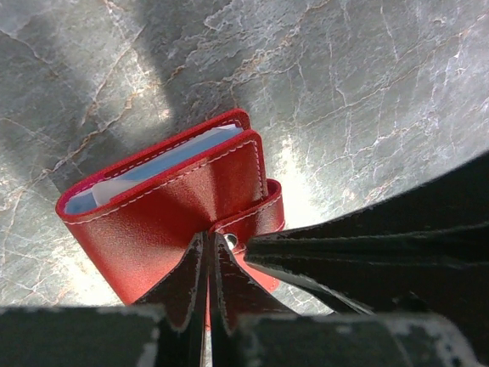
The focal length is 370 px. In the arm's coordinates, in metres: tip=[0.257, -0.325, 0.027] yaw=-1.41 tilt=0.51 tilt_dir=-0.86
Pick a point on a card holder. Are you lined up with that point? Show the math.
Card holder: pixel (214, 194)
Going straight down, the gripper lands at: (190, 215)
Error right in the picture ≈ 0.003 m
Error up in the picture ≈ 0.021 m
Picture right, in the arm's axes = (cos(yaw), sin(yaw)) = (cos(-1.41), sin(-1.41)) = (0.160, -0.987)
Picture up, in the arm's axes = (-sin(yaw), cos(yaw)) = (0.987, 0.160)
Move = error right * picture right + error up * picture up = 0.003 * (0.160, -0.987) + 0.021 * (0.987, 0.160) = (0.021, 0.000) m
Goal = tip + move = (0.257, -0.325) + (0.021, 0.000) = (0.278, -0.325) m
Distance to move = sqrt(0.021^2 + 0.000^2) = 0.021 m
Lined up (within 0.02 m)? 0.021 >= 0.02, so no
